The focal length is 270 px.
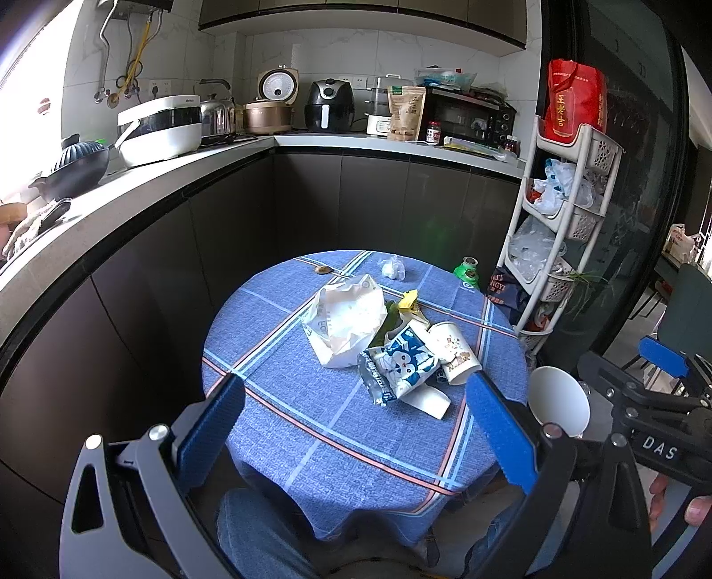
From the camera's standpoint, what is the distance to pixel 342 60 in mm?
1183

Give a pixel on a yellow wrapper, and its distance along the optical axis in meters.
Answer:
(410, 303), 0.502 meters

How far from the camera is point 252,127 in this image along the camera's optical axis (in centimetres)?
104.3

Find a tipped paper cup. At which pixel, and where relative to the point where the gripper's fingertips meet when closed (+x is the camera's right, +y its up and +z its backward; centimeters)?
[455,348], offset (13.9, -3.9, -23.1)

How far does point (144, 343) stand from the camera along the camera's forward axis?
425mm

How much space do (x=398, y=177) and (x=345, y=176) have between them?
0.236 m

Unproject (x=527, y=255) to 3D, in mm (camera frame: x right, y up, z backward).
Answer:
(729, 170, -993)

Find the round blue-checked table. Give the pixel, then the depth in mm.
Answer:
(312, 437), 298 mm

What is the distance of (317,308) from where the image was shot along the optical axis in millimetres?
433

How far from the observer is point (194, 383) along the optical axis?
0.614 metres

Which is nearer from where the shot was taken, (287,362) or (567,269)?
(287,362)

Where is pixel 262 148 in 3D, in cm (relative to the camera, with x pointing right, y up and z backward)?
(-38.0, 59.6, -95.1)

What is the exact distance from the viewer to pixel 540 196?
0.837 metres

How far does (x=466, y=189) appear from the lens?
3.825 feet

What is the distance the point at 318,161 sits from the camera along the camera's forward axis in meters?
1.122

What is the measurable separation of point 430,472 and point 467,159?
1224 mm

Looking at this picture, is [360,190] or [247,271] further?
[360,190]

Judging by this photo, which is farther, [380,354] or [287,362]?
[287,362]

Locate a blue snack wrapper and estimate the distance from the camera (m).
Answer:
[398,363], 0.348 m

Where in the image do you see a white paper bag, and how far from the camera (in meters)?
(345, 319), 0.425 meters

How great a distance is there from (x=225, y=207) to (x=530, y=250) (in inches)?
46.34

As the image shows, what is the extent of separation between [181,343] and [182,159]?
499 millimetres

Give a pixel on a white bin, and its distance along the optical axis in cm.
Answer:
(559, 401), 51.4 cm
